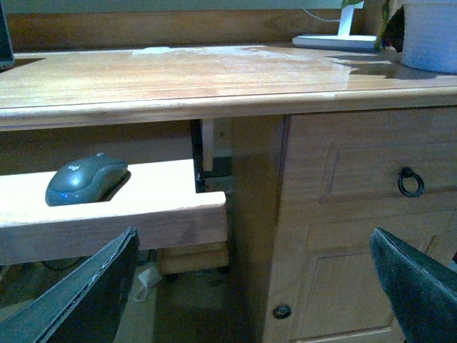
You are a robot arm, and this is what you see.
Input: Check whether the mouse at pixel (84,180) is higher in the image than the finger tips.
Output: yes
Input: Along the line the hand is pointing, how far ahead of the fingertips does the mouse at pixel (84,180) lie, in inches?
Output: 5.9 in
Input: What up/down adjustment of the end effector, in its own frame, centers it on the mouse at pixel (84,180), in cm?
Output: down 6.7 cm
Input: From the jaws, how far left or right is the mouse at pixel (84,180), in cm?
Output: left 14.3 cm
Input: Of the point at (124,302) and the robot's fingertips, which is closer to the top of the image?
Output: the robot's fingertips
